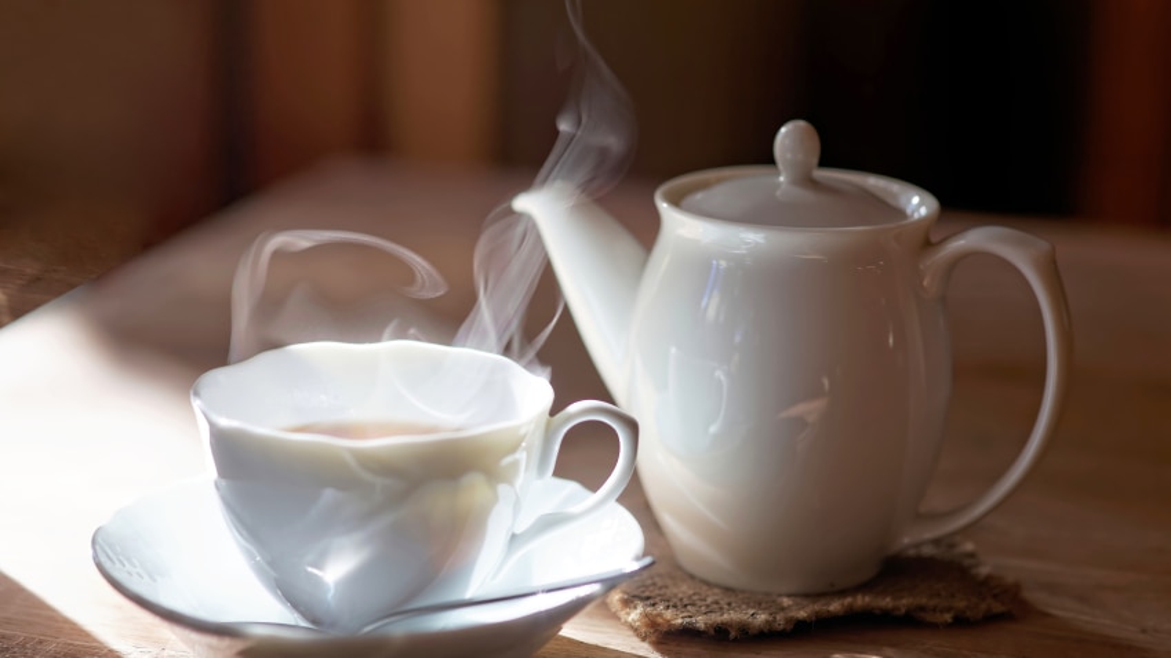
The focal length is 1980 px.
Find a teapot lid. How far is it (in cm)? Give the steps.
Location: (793, 191)
Endpoints: (686, 196), (904, 215)
Span in the image = √((904 − 686)² + (215 − 196)²) = 219 px
Physical span ≈ 7.2 cm
Depth = focal length × physical span / span in the image = 1980 × 7.2 / 219 = 65.1 cm
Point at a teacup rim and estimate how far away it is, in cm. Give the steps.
Location: (373, 440)
Endpoints: (191, 399), (552, 396)
Span in the image = √((552 − 191)² + (399 − 396)²) = 361 px
Physical span ≈ 10.2 cm
Depth = focal length × physical span / span in the image = 1980 × 10.2 / 361 = 55.9 cm
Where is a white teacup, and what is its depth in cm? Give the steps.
Location: (386, 469)
Endpoints: (217, 473), (631, 461)
Span in the image = √((631 − 217)² + (473 − 461)²) = 414 px
Physical span ≈ 11.9 cm
Depth = focal length × physical span / span in the image = 1980 × 11.9 / 414 = 56.9 cm
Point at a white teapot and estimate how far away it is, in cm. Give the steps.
Location: (786, 357)
Endpoints: (542, 188), (960, 527)
Span in the image = √((960 − 542)² + (527 − 188)²) = 538 px
Physical span ≈ 17.4 cm
Depth = focal length × physical span / span in the image = 1980 × 17.4 / 538 = 64.0 cm
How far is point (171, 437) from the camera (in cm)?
75.8
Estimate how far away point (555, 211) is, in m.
0.693
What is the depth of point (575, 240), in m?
0.691
